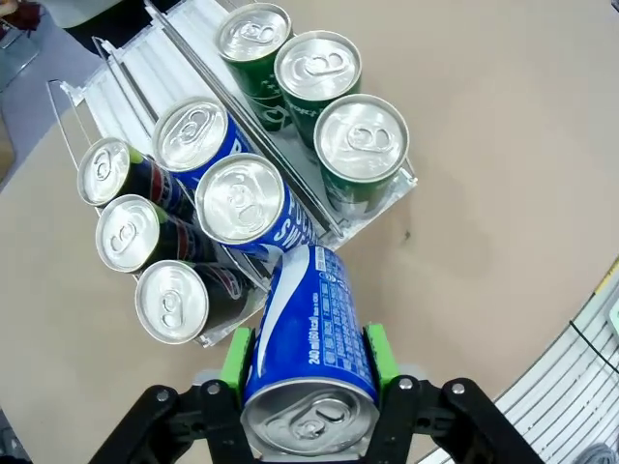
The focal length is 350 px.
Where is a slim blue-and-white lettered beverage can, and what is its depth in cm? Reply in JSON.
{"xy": [310, 396], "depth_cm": 10.0}
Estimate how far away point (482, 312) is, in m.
0.30
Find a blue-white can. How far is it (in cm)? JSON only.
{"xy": [196, 134], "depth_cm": 18.0}
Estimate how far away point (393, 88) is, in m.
0.33
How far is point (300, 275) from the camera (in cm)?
16.5
